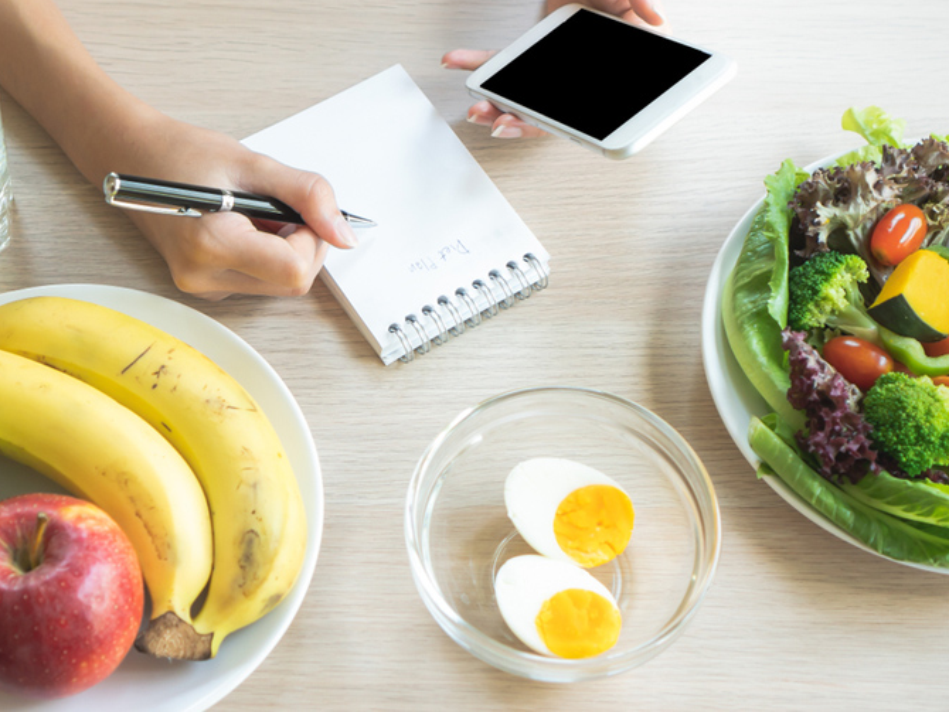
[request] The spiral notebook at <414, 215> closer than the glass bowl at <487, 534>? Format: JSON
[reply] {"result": false}
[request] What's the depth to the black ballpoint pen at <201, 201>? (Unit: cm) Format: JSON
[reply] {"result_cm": 56.4}
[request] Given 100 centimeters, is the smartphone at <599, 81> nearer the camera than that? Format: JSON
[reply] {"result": true}
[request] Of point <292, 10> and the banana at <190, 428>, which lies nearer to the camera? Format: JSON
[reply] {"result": "banana at <190, 428>"}
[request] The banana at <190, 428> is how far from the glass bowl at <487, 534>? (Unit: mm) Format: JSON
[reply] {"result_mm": 139}
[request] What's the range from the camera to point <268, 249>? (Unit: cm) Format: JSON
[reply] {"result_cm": 57.4}
